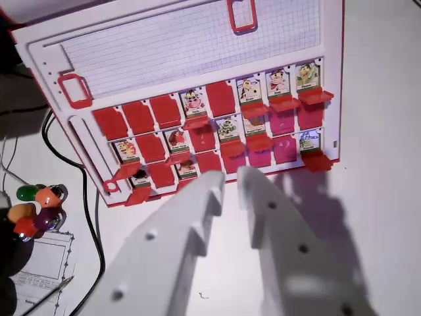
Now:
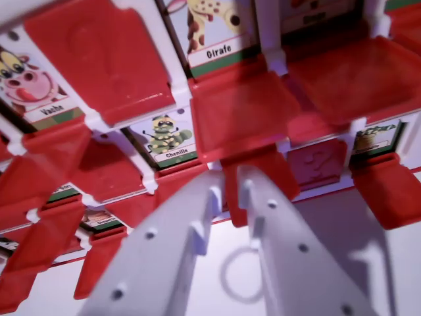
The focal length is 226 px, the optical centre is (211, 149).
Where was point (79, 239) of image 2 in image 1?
[174, 178]
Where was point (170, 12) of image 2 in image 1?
[238, 87]
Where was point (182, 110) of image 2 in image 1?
[236, 115]
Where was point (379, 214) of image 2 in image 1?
[310, 168]
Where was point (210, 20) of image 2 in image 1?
[248, 90]
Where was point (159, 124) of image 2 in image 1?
[226, 121]
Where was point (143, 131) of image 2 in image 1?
[219, 124]
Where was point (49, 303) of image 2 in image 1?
[139, 223]
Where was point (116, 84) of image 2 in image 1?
[220, 104]
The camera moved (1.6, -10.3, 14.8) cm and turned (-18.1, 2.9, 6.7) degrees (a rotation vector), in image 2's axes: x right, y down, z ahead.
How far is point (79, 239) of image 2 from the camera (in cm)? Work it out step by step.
Match in image 1: (174, 178)
Lens distortion: small
Without the rotation = (174, 178) rotated by (18.1, -2.9, -6.7) degrees = (161, 111)
Parallax in y = 111 - 239 = -128 px
Pixels from centre = 111 - 149 = -38 px
Depth = (focal length * move down - pixels from centre * move ahead) / parallax = (226 * (-10.3) - (-38) * 14.8) / (-128) = (-2327.8 - (-562.4)) / (-128) = -1765.4 / (-128) = 13.8 cm
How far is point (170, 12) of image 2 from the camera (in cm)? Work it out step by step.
Match in image 1: (238, 87)
Lens distortion: small
Without the rotation = (238, 87) rotated by (18.1, -2.9, -6.7) degrees = (217, -2)
Parallax in x = 217 - 170 = 47 px
Pixels from centre = 217 - 211 = 6 px
Depth = (focal length * move right - pixels from centre * move ahead) / parallax = (226 * 1.6 - 6 * 14.8) / 47 = (361.6 - 88.8) / 47 = 272.8 / 47 = 5.8 cm
